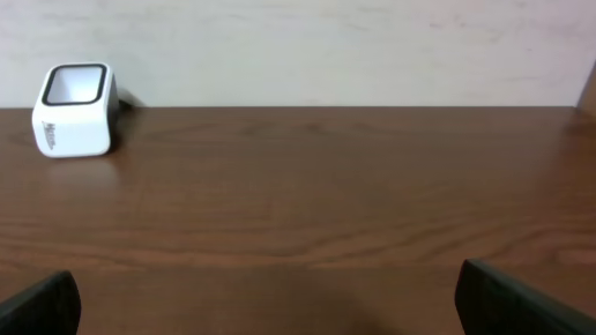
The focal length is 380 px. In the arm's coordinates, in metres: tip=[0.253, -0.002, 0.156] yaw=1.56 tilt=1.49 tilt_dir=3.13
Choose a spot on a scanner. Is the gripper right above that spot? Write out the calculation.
Scanner: at (74, 110)
Where the gripper would land: below the image
Gap right in the image ~ -0.227 m
Gap up in the image ~ 0.356 m
Image right, in the arm's axes = (cos(yaw), sin(yaw)) = (cos(1.56), sin(1.56)) = (0.011, 1.000)
Image up, in the arm's axes = (-sin(yaw), cos(yaw)) = (-1.000, 0.011)
Move = gap right * image right + gap up * image up = -0.227 * (0.011, 1.000) + 0.356 * (-1.000, 0.011) = (-0.358, -0.223) m
New position = tip + move = (0.253, -0.002) + (-0.358, -0.223) = (-0.105, -0.225) m
Distance to move = sqrt((-0.358)**2 + (-0.223)**2) = 0.422 m
Lined up (within 0.02 m)? 0.422 >= 0.02, so no
